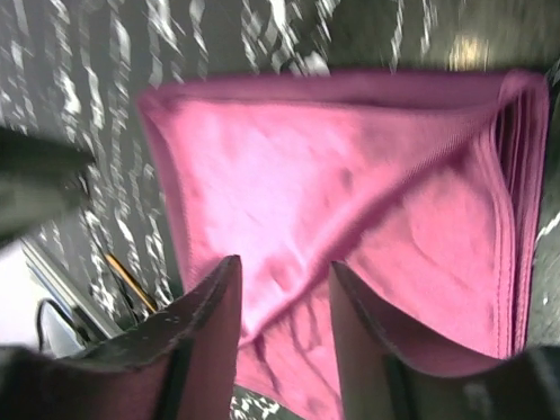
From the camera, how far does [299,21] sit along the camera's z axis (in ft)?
0.692

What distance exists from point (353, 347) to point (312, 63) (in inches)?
6.11

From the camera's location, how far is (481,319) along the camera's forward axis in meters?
0.194

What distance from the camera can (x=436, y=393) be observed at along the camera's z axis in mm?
46

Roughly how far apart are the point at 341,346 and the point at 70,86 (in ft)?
1.319

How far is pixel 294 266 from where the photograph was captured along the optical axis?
266 millimetres

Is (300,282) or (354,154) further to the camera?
(300,282)

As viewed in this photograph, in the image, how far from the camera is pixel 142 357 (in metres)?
0.070

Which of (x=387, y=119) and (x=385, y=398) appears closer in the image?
(x=385, y=398)

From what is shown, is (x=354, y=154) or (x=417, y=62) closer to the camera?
(x=417, y=62)

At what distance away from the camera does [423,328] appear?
8.8cm

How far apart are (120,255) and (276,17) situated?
33.7 cm

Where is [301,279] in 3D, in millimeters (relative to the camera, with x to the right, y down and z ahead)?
(13, 42, 264)

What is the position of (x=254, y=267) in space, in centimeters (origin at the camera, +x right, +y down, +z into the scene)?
(-1.7, 3.8, 29.5)

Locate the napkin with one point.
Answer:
(348, 195)

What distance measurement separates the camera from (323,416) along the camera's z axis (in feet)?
0.999

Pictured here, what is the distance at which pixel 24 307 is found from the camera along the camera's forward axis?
85.6 cm

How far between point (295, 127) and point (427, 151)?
0.076 m
